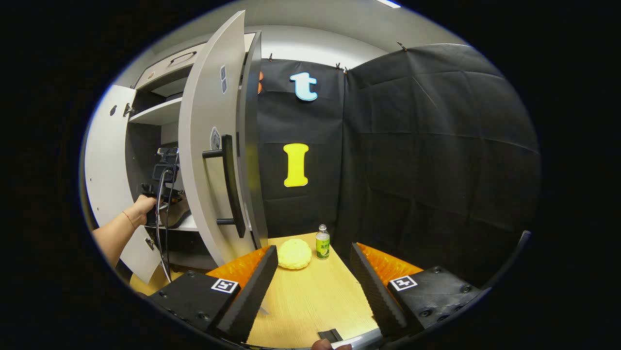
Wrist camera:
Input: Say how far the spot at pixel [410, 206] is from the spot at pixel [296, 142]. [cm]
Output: Close to 83.9 cm.
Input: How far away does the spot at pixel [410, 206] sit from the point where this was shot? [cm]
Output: The spot at pixel [410, 206] sits about 66.7 cm away.
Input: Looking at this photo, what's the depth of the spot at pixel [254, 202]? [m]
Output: Approximately 0.460 m.
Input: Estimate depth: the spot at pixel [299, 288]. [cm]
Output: Estimated at 50.6 cm.
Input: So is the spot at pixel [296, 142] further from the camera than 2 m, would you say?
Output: nope
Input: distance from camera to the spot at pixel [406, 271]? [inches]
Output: 2.9 in.
